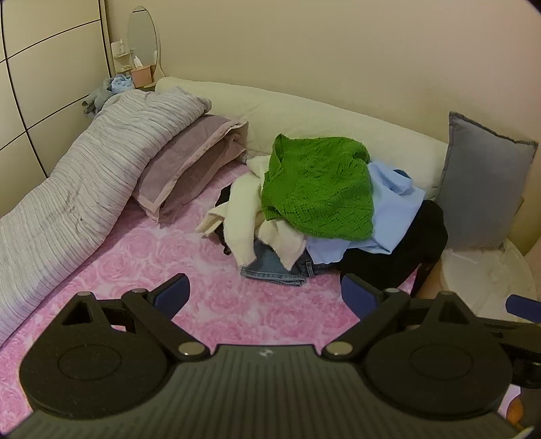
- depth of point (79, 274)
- About 571 millimetres from the camera.
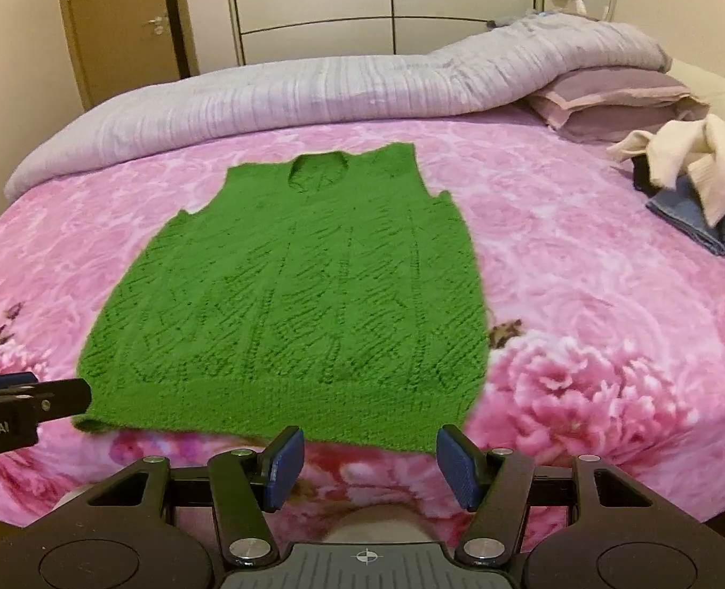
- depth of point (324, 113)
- About 892 millimetres from the camera.
